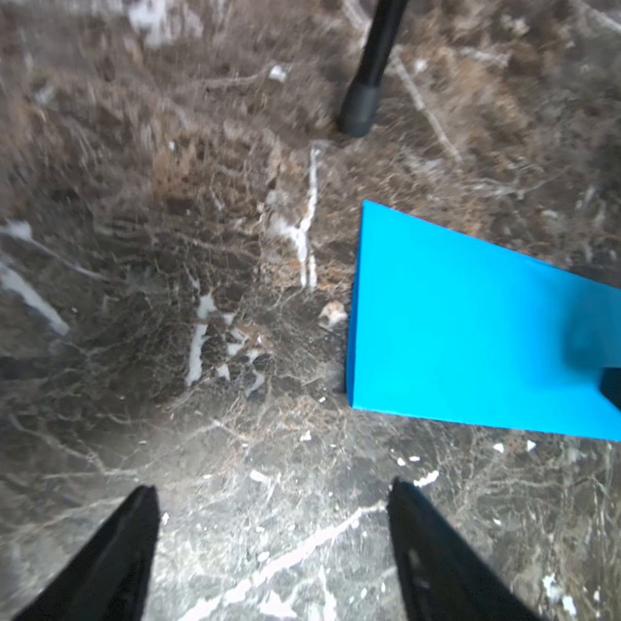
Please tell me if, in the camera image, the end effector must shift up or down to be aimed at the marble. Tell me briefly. Up in the wrist-cam view.
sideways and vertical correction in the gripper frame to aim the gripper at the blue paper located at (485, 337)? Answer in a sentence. Move 13.7 cm to the right and 2.9 cm down.
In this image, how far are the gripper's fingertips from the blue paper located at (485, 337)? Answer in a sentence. That's about 18.6 cm.
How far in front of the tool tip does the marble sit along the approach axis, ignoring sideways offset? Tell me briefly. Something like 10.1 cm.
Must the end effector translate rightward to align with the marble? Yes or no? no
